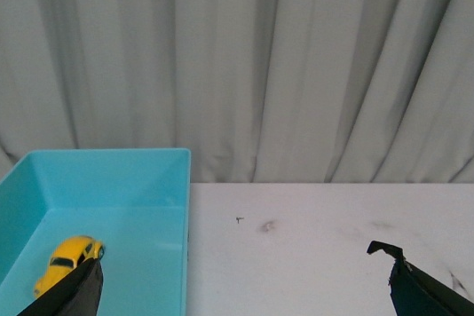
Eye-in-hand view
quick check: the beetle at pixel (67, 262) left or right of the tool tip left
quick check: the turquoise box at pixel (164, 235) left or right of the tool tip left
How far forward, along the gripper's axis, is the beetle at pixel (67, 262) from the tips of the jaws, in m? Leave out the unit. 0.216
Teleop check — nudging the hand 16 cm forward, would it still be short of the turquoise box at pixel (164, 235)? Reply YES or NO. YES
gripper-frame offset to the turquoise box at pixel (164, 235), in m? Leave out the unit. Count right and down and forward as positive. [-0.069, 0.245, 0.327]
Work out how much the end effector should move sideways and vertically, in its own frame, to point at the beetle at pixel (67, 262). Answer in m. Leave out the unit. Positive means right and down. [-0.162, 0.196]
